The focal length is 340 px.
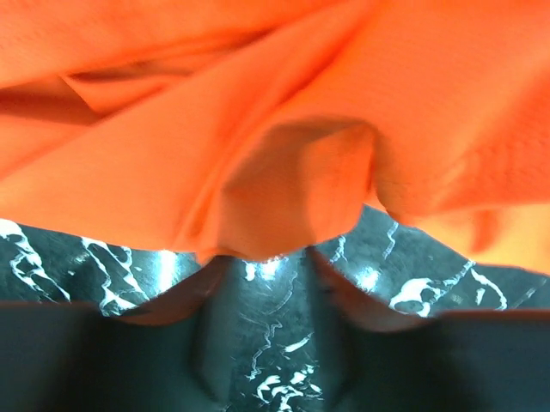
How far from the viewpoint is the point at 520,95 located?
9.6 cm

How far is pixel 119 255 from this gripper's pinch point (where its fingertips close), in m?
0.08

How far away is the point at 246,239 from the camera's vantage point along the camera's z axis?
13.3 centimetres

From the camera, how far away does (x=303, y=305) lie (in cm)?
8.8

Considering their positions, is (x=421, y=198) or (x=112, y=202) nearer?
(x=421, y=198)

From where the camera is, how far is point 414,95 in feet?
0.31

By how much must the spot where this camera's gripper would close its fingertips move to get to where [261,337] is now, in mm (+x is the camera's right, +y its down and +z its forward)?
(-7, 60, 56)

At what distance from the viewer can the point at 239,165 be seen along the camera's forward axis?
118 millimetres

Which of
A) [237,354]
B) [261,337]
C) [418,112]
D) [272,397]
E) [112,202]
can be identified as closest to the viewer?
[237,354]

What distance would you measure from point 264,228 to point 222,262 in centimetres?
2.1

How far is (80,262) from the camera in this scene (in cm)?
17.7

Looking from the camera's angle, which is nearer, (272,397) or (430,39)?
(430,39)

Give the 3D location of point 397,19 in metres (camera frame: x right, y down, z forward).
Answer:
(0.033, -0.052, 0.091)

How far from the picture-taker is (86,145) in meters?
0.12

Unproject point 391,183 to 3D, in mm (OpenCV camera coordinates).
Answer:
(38, -9, 110)

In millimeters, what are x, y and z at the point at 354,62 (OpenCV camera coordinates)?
(22, -42, 96)

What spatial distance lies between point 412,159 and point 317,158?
0.03 m

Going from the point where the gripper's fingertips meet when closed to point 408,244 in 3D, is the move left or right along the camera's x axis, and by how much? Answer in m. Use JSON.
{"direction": "right", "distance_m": 0.064}

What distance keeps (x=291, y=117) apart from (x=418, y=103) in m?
0.04

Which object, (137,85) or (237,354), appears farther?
(137,85)

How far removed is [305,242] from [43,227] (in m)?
0.10

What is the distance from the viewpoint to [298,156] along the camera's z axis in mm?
118

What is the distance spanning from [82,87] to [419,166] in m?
0.11

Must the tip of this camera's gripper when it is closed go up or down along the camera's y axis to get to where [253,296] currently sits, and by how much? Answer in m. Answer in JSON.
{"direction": "down", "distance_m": 0.028}

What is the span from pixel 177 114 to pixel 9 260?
0.14m

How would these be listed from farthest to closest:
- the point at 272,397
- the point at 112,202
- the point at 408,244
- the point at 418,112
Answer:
the point at 272,397 > the point at 408,244 > the point at 112,202 > the point at 418,112

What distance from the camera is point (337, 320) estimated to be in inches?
3.06
